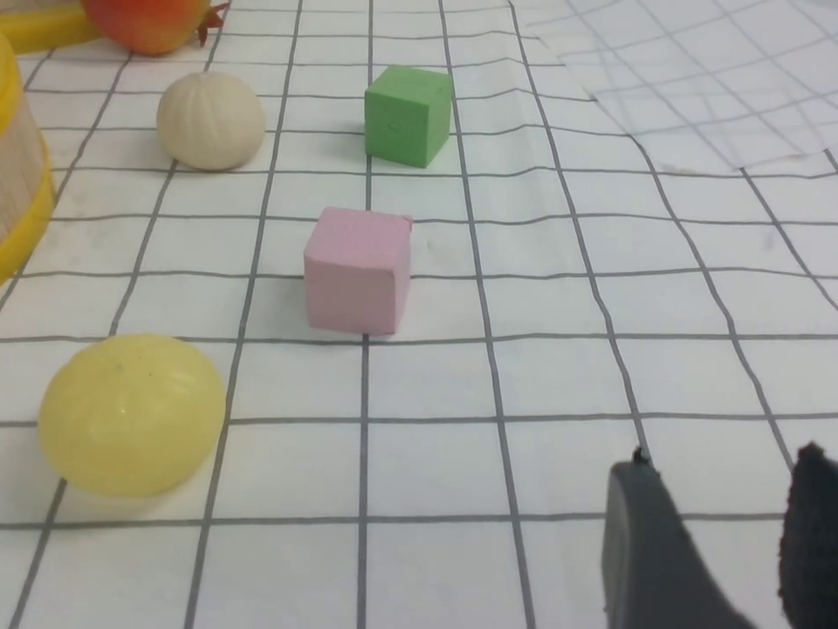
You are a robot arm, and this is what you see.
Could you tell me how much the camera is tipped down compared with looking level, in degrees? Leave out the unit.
42
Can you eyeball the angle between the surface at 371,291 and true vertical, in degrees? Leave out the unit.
1
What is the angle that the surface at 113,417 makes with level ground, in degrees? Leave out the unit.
34
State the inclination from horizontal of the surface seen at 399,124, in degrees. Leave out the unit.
89
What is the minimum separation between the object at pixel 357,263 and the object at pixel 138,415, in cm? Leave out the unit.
5
